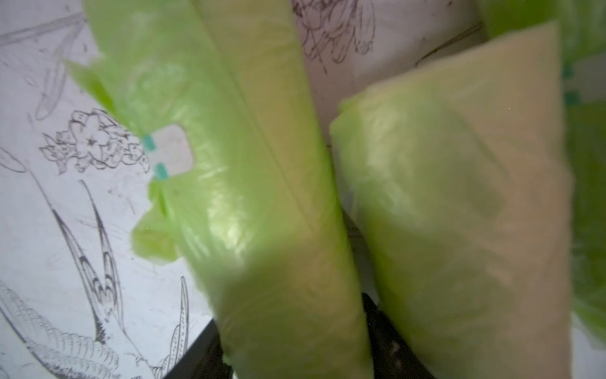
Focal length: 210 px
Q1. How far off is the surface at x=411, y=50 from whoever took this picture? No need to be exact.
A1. Close to 8 cm.

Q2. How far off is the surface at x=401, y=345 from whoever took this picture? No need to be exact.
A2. Close to 6 cm.

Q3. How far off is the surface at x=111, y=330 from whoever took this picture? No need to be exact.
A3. Close to 12 cm.

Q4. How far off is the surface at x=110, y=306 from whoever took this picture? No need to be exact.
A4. Close to 12 cm.

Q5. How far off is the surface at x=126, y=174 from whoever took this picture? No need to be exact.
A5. Close to 10 cm.

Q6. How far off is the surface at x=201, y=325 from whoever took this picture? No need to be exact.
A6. Close to 11 cm.

